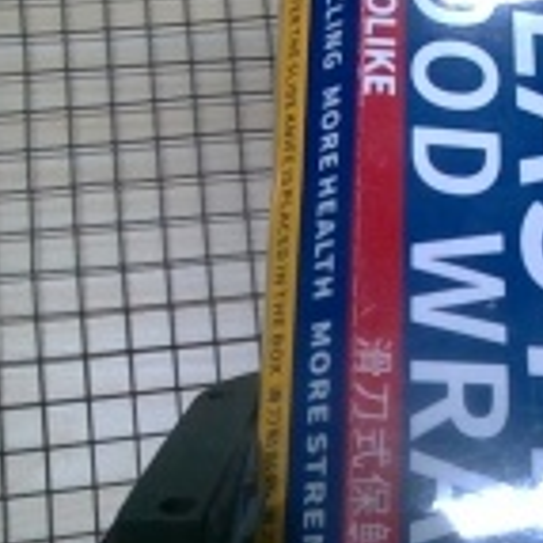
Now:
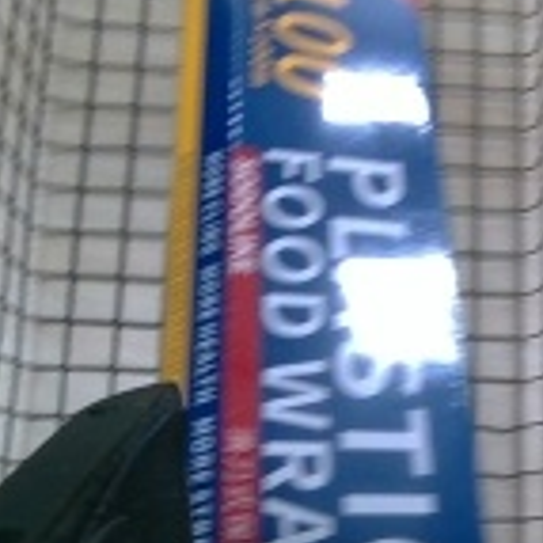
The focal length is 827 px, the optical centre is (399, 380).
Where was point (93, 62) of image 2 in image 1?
out of view
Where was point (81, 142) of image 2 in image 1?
out of view
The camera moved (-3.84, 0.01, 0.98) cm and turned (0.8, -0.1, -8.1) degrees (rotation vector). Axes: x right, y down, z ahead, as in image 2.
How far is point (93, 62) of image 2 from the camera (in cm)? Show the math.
Same point in image 1: out of view, so can't triangulate
Estimated depth ≈ 24.3 cm
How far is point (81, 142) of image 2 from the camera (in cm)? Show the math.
Same point in image 1: out of view, so can't triangulate
Estimated depth ≈ 23.9 cm
